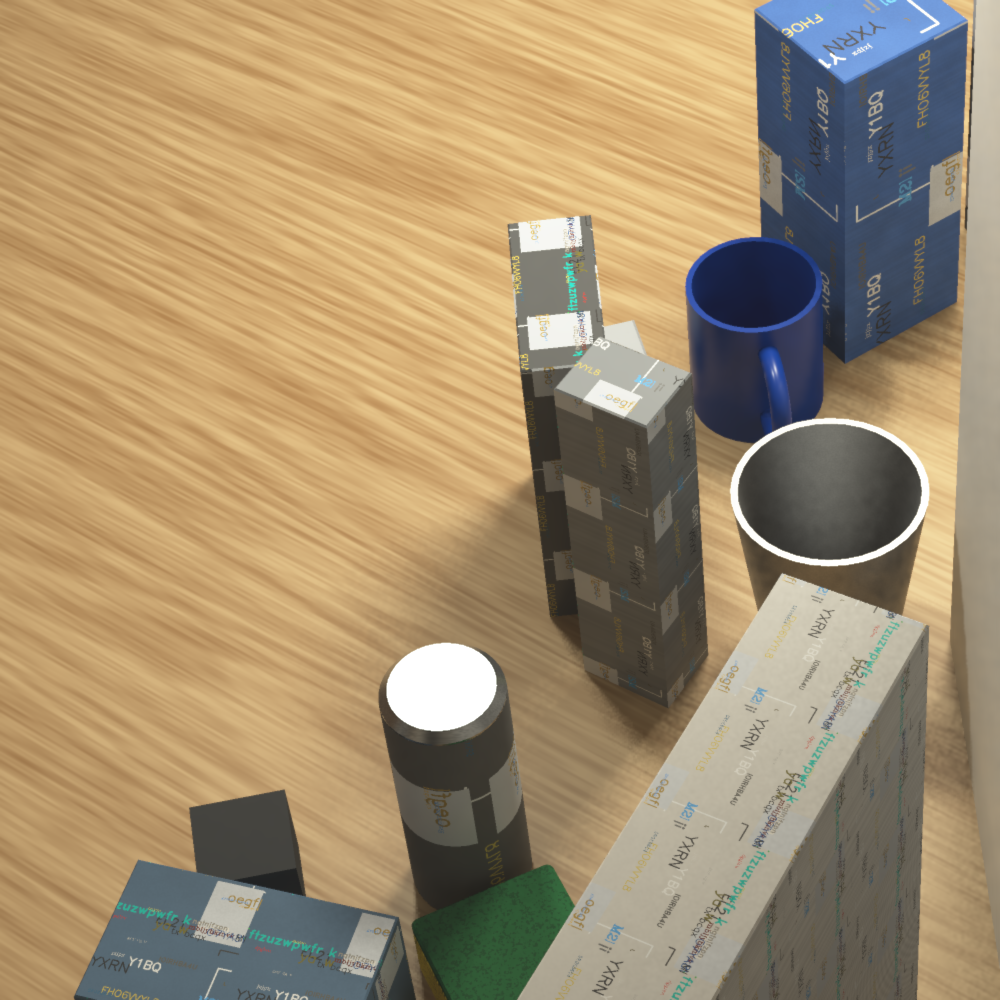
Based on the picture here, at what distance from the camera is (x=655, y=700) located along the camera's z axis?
1.326 m

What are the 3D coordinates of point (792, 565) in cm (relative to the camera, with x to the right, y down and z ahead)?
(12.7, 2.8, 124.7)

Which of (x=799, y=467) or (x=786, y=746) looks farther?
(x=799, y=467)

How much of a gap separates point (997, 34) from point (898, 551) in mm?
307

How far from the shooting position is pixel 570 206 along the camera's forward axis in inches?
61.30

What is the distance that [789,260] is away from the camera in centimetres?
141.4

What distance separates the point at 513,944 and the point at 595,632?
0.560 feet

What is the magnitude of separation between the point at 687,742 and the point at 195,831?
1.199 feet

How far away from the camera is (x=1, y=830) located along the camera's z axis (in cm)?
131.3

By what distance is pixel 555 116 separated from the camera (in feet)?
5.274

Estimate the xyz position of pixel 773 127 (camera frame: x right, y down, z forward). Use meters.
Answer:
(0.133, -0.182, 1.404)

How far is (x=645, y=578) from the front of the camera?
1261 mm

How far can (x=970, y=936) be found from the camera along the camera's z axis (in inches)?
48.39

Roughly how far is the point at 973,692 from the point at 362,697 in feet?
0.942

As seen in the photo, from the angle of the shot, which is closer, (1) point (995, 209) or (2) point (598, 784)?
(1) point (995, 209)

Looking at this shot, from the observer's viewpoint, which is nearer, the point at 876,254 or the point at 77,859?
the point at 77,859

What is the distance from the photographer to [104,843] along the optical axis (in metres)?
1.303
